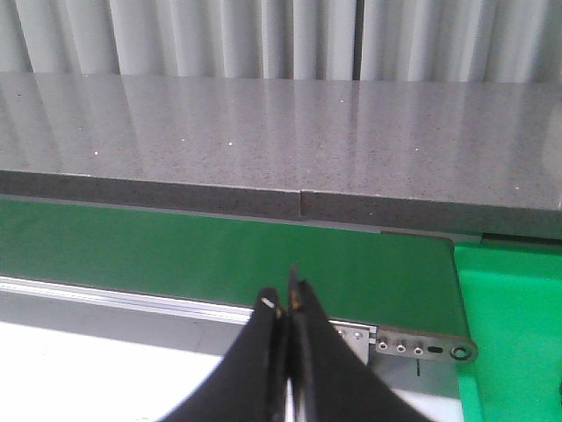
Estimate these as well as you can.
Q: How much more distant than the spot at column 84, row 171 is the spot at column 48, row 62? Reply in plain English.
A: Along the optical axis, the spot at column 48, row 62 is offset behind the spot at column 84, row 171 by 65.9 centimetres.
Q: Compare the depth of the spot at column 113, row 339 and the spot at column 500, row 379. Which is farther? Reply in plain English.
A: Given the spot at column 113, row 339 and the spot at column 500, row 379, the farther one from the lens is the spot at column 113, row 339.
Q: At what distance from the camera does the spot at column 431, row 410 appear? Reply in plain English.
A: The distance from the camera to the spot at column 431, row 410 is 38.2 centimetres.
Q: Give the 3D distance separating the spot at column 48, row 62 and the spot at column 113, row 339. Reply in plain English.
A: The distance separating the spot at column 48, row 62 and the spot at column 113, row 339 is roughly 111.0 centimetres.
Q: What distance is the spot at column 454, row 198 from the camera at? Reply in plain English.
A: The depth at the spot at column 454, row 198 is 52.2 centimetres.
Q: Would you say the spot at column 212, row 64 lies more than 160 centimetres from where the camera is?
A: No
